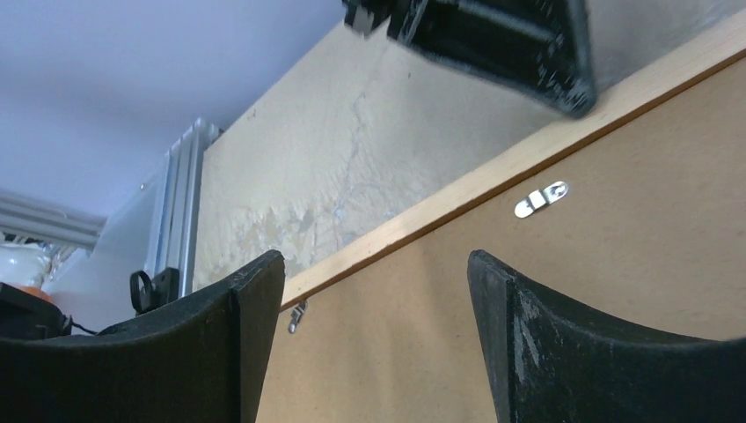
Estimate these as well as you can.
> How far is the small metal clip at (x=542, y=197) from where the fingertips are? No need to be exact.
About 3 in
